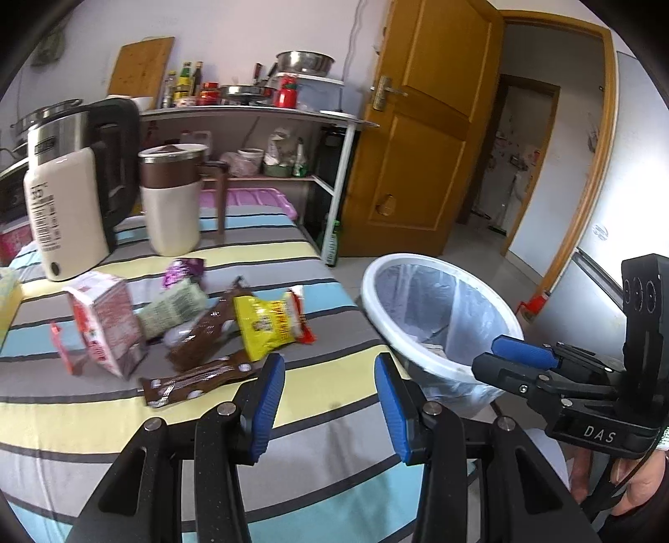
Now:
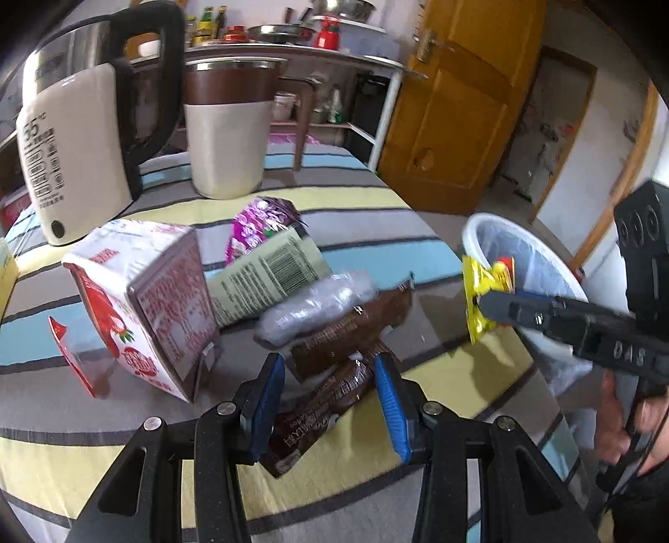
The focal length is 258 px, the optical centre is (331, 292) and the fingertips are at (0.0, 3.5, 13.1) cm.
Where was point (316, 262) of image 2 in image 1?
[199, 300]
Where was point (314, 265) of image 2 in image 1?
[197, 302]
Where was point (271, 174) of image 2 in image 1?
[206, 235]
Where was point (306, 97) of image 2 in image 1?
[218, 178]
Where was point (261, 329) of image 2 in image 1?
[164, 339]
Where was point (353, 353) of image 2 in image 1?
[215, 358]
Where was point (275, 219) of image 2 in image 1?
[181, 274]
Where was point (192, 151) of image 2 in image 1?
[147, 220]
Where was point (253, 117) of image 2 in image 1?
[185, 195]
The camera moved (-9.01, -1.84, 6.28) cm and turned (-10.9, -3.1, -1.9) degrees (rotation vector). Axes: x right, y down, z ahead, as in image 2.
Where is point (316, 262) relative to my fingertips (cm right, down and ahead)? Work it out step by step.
Same point in image 1: (199, 300)
Lens distortion: too large to triangulate
Depth by eye ≈ 13.1 cm
Right of the camera = (x - centre x) · depth / focal length = (316 - 331) · 13.1 / 258 = -0.8 cm
Down from the camera = (y - centre y) · depth / focal length = (262 - 292) · 13.1 / 258 = -1.5 cm
From the fingertips = (right, down, depth) - fingertips = (-0.8, -1.5, 13.1) - (0.0, 3.5, 13.1) = (-0.8, -5.0, 0.0) cm
Would the fingertips close on that exact spot? no
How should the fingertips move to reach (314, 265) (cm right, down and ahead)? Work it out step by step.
Same point in image 1: (197, 302)
Lens distortion: too large to triangulate
Depth by eye ≈ 13.1 cm
Right of the camera = (x - centre x) · depth / focal length = (314 - 331) · 13.1 / 258 = -0.9 cm
Down from the camera = (y - centre y) · depth / focal length = (265 - 292) · 13.1 / 258 = -1.4 cm
From the fingertips = (right, down, depth) - fingertips = (-0.9, -1.4, 13.1) - (0.0, 3.5, 13.1) = (-0.9, -4.9, 0.0) cm
Would the fingertips close on that exact spot? no
